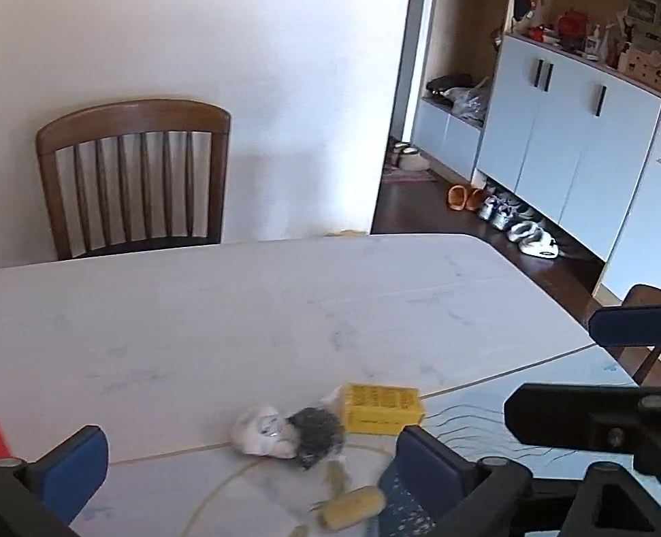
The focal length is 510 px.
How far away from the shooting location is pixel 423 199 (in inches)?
112.50

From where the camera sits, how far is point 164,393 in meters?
0.43

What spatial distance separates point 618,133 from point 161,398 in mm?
2231

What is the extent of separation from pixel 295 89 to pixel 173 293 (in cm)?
91.1

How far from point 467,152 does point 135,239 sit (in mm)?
2195

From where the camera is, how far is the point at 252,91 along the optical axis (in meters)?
1.25

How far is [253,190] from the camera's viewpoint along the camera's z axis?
1412 millimetres

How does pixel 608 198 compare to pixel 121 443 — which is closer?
pixel 121 443

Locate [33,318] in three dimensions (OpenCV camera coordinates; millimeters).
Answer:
(-318, 51, 479)

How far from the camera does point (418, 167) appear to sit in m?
3.14

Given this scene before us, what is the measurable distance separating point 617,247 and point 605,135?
1.638 ft

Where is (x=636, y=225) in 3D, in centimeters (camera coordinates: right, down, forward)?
(136.0, -21.1, 194.9)

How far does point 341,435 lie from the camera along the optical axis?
15.29 inches

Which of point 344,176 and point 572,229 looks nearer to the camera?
point 344,176

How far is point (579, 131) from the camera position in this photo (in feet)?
7.06

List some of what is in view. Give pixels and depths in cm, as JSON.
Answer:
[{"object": "dark grey ball", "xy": [316, 433], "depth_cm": 38.2}, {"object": "round printed mat", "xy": [235, 518], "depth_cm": 34.2}, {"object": "white table", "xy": [190, 320], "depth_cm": 52.1}]

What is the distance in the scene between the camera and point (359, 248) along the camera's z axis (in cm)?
69.7

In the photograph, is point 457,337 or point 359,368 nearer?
point 359,368
